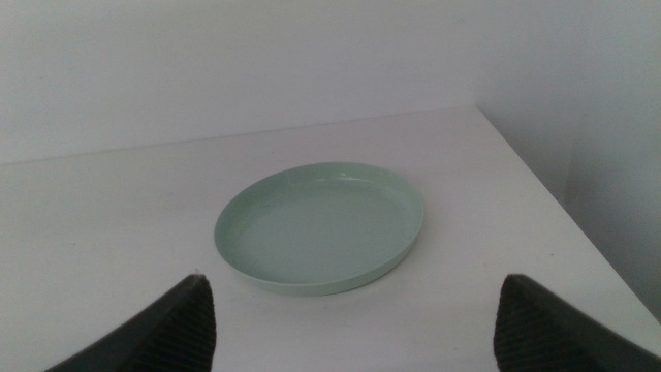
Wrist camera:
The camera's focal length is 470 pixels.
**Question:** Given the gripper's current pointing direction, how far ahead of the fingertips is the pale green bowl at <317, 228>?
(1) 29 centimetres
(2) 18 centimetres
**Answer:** 1

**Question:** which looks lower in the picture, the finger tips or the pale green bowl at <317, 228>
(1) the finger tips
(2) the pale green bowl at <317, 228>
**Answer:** 1

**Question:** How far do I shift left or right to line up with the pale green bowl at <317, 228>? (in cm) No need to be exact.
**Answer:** 2 centimetres left.

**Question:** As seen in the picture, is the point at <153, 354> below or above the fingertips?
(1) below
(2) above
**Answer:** 1

